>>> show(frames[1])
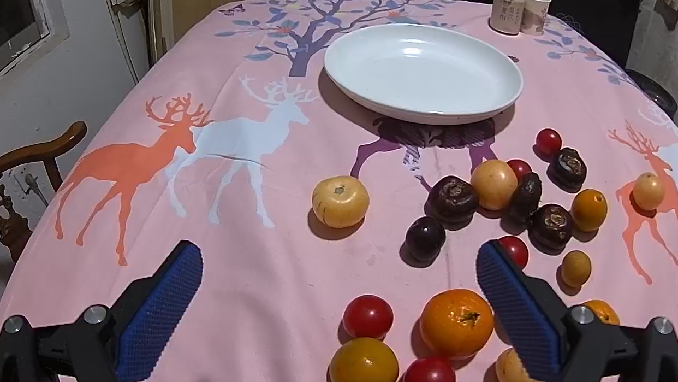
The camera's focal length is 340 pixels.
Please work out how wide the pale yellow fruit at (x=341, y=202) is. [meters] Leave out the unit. 0.043
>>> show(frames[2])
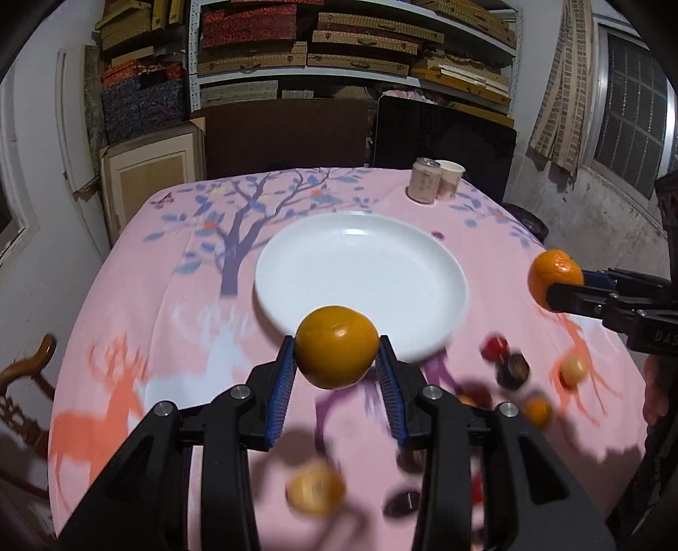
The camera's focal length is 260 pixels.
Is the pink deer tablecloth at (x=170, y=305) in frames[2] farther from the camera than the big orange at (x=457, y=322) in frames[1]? yes
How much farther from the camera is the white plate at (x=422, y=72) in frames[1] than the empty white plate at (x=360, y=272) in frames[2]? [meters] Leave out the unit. 0.098
